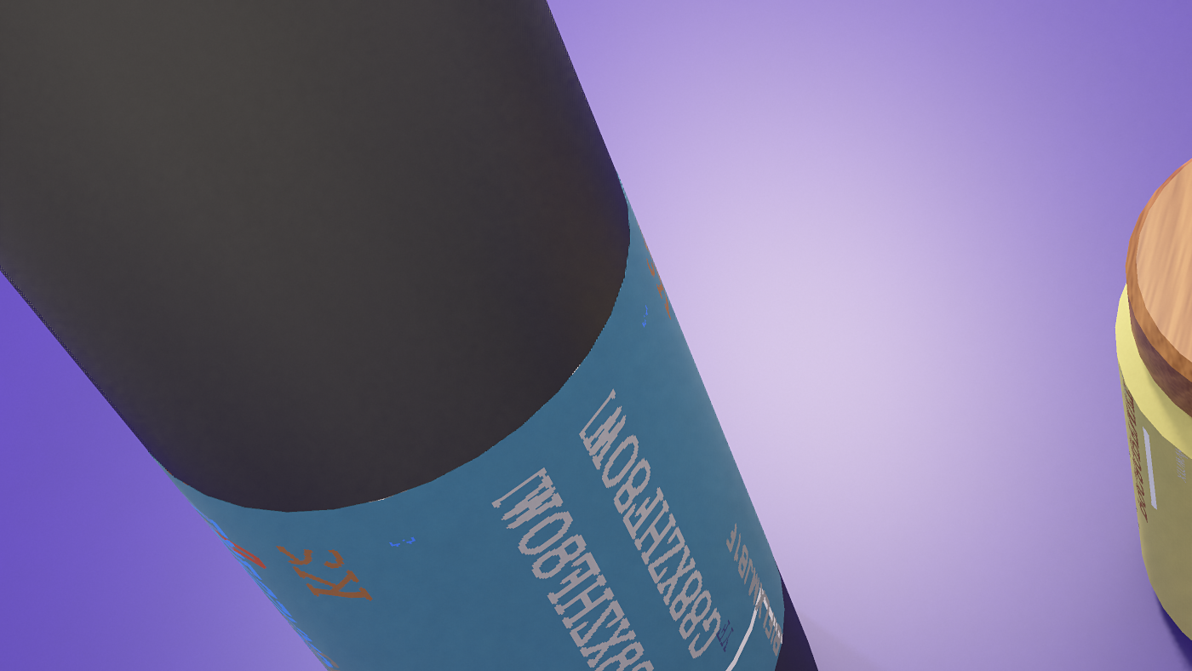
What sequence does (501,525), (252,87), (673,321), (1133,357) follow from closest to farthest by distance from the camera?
(252,87)
(501,525)
(673,321)
(1133,357)

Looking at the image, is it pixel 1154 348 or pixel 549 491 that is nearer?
pixel 549 491

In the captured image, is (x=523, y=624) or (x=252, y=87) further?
(x=523, y=624)

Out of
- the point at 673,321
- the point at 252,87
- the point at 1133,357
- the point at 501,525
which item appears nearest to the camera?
the point at 252,87

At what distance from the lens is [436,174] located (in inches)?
9.28

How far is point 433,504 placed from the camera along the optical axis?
0.272m

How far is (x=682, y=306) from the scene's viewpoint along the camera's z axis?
0.485 meters

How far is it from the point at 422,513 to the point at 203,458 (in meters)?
0.033

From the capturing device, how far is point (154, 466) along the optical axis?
50.4 centimetres

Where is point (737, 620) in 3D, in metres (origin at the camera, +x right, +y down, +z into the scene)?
(0.026, 0.053, 0.343)

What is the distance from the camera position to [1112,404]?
427mm

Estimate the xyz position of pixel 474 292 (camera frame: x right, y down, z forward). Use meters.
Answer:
(-0.017, -0.006, 0.250)

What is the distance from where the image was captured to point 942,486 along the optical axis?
1.400 ft

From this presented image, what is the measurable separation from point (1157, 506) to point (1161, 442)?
2.7 centimetres

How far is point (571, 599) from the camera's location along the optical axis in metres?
0.300

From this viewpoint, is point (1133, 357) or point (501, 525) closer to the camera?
point (501, 525)

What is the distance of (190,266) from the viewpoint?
9.04 inches

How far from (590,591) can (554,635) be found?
0.033 feet

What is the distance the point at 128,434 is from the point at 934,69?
0.248 meters

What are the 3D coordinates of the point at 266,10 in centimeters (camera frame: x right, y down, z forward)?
(-3.8, -3.7, 21.1)

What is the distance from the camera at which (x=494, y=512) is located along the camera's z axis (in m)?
0.278

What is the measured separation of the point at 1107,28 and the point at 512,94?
30.4 cm

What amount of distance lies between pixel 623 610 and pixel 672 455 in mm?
28
